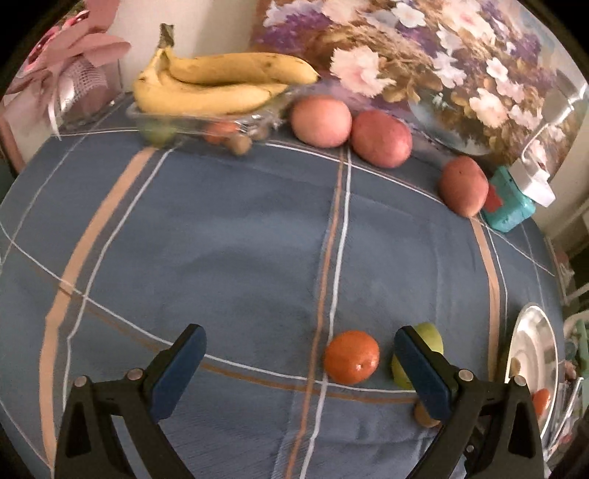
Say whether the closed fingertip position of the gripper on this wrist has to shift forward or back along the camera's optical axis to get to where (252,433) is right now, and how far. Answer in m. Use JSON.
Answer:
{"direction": "back", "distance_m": 0.018}

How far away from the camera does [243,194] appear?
19.3 cm

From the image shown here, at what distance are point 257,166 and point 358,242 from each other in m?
0.124

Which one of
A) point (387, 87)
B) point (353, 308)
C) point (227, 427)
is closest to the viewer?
point (227, 427)

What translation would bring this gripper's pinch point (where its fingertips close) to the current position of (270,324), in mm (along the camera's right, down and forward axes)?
(-19, 10, 19)

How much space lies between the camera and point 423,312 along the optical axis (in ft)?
0.568

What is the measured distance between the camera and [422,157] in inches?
11.35

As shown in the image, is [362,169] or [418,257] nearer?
[418,257]

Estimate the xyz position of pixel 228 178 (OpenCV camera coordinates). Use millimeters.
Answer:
(-66, -76, 199)

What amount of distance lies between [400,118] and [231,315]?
1.052ft

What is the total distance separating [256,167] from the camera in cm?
21.1

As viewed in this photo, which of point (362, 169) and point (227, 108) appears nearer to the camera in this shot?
point (227, 108)

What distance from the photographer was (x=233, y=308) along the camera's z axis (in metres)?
0.149

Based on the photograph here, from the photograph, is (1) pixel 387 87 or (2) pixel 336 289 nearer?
(2) pixel 336 289

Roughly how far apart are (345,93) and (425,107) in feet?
0.381

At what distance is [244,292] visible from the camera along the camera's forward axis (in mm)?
156

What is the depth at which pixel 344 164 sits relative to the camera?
23.7 cm

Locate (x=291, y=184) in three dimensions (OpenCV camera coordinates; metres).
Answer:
(-0.006, -0.071, 0.208)

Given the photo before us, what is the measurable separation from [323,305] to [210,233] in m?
0.105

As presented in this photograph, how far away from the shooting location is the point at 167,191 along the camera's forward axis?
0.597ft

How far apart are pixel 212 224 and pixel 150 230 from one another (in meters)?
0.057

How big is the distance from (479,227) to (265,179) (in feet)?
0.979

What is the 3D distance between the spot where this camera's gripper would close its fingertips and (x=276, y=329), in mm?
27

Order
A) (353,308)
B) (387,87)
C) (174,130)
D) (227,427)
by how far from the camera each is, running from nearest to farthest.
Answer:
1. (227,427)
2. (353,308)
3. (174,130)
4. (387,87)

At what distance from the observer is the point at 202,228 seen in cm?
17.2

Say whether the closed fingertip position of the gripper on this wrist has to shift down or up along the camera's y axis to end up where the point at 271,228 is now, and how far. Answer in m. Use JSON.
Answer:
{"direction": "up", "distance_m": 0.059}

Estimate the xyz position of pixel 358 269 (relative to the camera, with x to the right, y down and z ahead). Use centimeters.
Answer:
(4.9, 0.9, 18.0)
